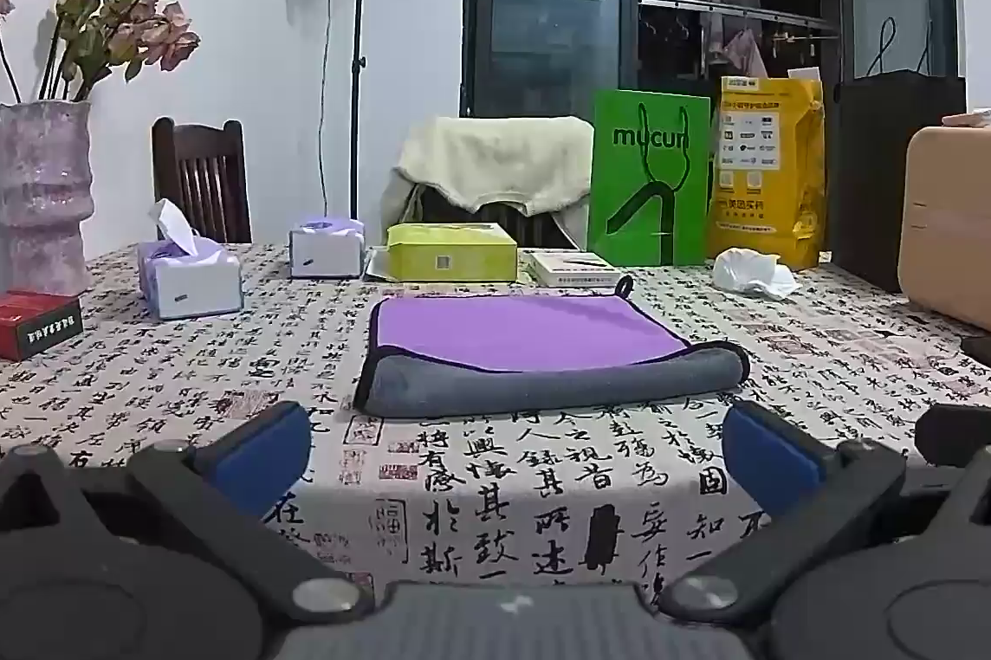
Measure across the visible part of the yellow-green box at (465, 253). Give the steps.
Actual size ≈ 16.9 cm
Edges: (386, 253), (517, 253)
Size in pixels = 517 - 386 = 131 px
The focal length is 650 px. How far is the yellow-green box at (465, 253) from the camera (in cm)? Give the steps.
Distance from the camera = focal length · actual size / size in pixels = 650 · 16.9 / 131 = 83.9 cm
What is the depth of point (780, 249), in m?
0.960
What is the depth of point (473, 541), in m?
0.332
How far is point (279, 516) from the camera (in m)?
0.319
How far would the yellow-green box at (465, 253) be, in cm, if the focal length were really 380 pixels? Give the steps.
Distance from the camera = focal length · actual size / size in pixels = 380 · 16.9 / 131 = 49.0 cm
